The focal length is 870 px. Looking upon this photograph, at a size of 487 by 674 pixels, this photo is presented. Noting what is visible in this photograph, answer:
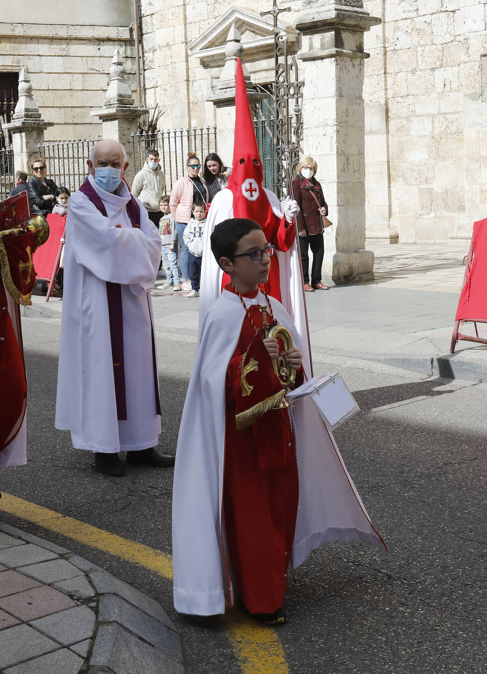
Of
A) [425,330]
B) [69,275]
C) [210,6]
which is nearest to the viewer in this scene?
[69,275]

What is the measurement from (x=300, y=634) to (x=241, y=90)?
11.0 feet

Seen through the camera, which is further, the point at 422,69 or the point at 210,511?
the point at 422,69

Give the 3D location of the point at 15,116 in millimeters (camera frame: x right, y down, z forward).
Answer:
(-5157, -5002, 19609)

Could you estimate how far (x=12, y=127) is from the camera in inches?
767

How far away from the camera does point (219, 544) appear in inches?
117

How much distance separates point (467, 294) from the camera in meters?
7.38

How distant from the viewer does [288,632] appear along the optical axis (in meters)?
3.01

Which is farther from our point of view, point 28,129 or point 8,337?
point 28,129

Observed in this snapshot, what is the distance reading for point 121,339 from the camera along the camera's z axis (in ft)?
16.3

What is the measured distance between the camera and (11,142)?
23328 mm

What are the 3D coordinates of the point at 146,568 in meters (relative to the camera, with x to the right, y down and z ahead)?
(-0.40, 0.96, 3.58)

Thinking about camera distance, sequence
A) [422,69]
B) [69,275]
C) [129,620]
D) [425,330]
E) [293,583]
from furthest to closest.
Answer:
[422,69] > [425,330] > [69,275] > [293,583] > [129,620]

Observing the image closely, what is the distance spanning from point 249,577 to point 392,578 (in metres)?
0.74

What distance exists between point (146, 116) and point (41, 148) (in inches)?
120

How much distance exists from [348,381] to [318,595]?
3777 millimetres

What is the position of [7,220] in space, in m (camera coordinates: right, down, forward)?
(-1.12, -0.55, 4.12)

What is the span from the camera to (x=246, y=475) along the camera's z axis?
3.00 metres

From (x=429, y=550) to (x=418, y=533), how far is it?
0.19 meters

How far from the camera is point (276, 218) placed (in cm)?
547

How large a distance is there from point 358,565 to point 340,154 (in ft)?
31.3

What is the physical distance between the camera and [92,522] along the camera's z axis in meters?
4.17

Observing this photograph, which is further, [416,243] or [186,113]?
[186,113]
